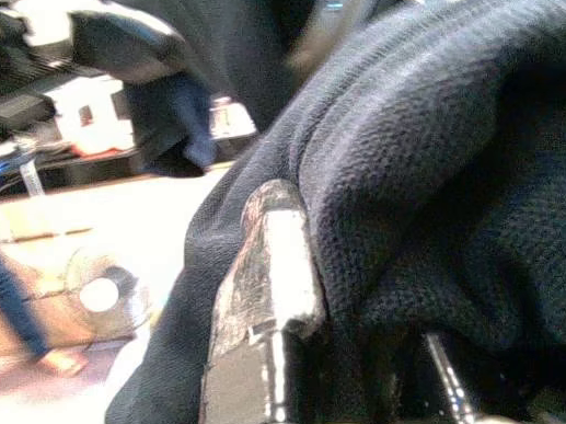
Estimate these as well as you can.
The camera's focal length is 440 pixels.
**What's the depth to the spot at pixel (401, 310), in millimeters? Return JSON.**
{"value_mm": 58}

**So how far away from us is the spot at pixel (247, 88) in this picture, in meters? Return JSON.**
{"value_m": 0.35}

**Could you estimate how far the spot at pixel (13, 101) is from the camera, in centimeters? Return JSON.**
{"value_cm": 20}

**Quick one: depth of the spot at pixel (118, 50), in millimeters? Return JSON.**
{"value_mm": 198}

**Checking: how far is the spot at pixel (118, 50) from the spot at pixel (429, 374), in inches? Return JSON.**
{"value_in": 8}

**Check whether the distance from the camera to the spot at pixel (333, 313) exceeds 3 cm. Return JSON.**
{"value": true}

